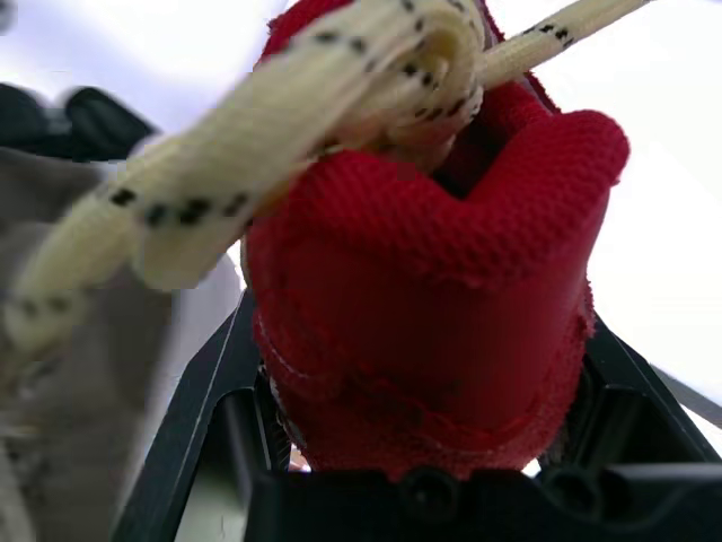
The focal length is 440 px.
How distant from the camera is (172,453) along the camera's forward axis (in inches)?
2.38

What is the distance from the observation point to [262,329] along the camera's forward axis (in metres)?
0.06

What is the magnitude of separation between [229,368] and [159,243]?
23mm

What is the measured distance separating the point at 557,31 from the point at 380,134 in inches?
1.10

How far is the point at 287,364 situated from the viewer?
6.3 centimetres

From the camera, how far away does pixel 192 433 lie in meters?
0.06

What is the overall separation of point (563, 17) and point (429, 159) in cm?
2.7

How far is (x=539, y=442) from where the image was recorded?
0.07 m

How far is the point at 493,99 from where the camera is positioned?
0.06 metres

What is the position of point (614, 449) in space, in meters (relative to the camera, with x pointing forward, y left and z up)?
(0.067, -0.039, -0.028)

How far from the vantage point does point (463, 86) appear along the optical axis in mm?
61

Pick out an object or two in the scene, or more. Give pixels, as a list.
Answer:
- small red shoe (434,283)

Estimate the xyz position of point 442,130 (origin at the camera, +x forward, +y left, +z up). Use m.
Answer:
(0.062, -0.012, 0.020)

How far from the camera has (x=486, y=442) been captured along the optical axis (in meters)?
0.06
